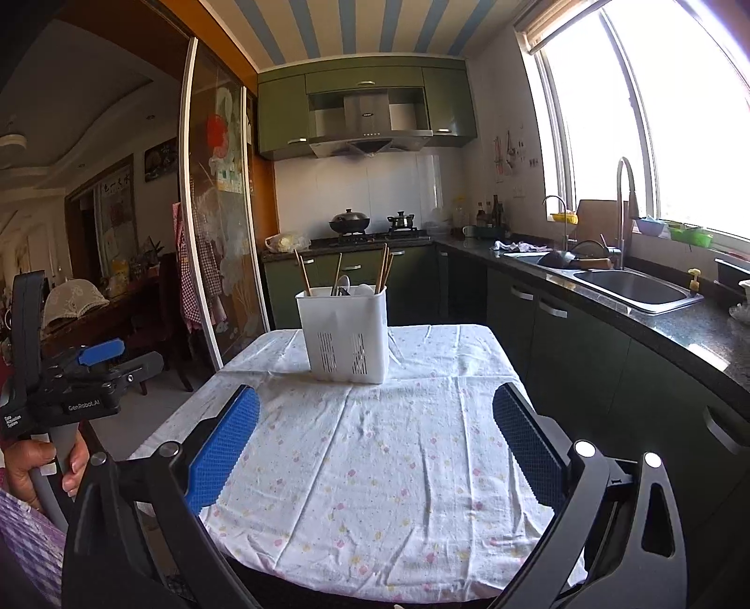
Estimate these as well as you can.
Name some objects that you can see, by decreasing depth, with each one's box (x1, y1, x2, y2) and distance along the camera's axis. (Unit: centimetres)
- black cooking pot: [387, 211, 414, 230]; 218.2 cm
- black cooking pot: [329, 209, 370, 235]; 210.0 cm
- range hood: [308, 90, 433, 158]; 194.3 cm
- checkered apron: [172, 202, 222, 331]; 131.3 cm
- wooden cutting board: [575, 200, 618, 246]; 97.3 cm
- black cooking pot: [538, 250, 576, 269]; 94.0 cm
- white plastic container: [296, 287, 389, 384]; 46.0 cm

